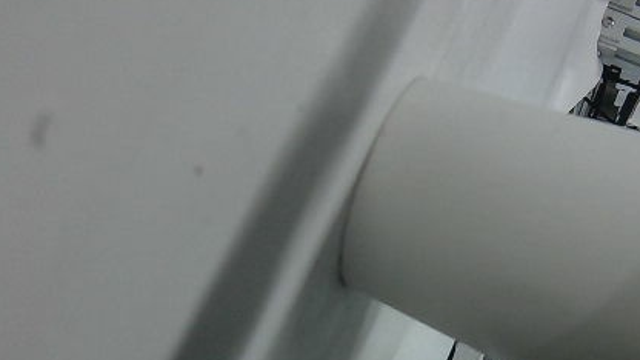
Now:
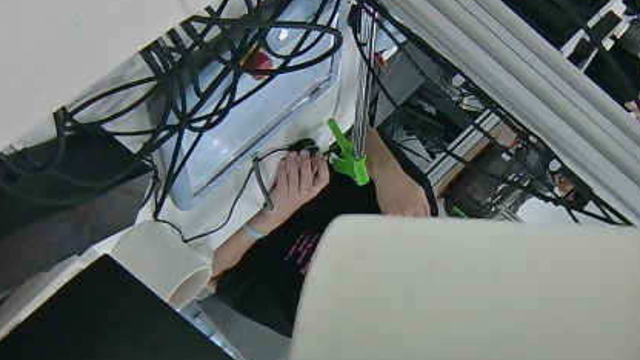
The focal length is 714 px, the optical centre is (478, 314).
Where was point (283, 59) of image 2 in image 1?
hidden
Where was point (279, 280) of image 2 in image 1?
hidden
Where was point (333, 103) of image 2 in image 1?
hidden
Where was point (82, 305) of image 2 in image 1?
out of view
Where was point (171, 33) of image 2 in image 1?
hidden
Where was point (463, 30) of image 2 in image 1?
out of view
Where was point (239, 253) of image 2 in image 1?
hidden
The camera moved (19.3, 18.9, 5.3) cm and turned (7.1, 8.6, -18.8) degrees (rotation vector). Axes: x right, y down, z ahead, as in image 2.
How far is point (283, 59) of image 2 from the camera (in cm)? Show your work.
Match in image 1: hidden, so can't triangulate
Depth ≈ 76.6 cm
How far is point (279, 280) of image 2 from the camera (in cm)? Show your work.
Match in image 1: hidden, so can't triangulate
Depth ≈ 138.3 cm
